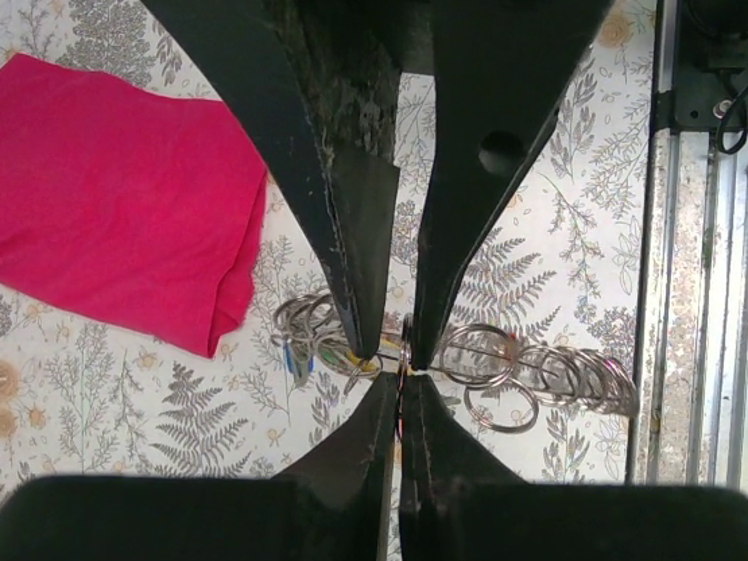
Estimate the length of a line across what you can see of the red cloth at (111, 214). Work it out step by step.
Real span ≈ 21.6 cm
Endpoints: (86, 316), (142, 91)
Span in pixels = sqrt((142 - 86)^2 + (316 - 91)^2) = 232 px
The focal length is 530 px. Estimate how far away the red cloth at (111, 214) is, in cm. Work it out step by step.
Distance = focal length * real span / span in pixels = 530 * 21.6 / 232 = 49.3 cm
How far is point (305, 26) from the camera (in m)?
0.074
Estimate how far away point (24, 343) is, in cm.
51.0
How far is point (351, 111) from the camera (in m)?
0.099
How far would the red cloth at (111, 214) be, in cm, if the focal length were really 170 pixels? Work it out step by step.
Distance = focal length * real span / span in pixels = 170 * 21.6 / 232 = 15.8 cm
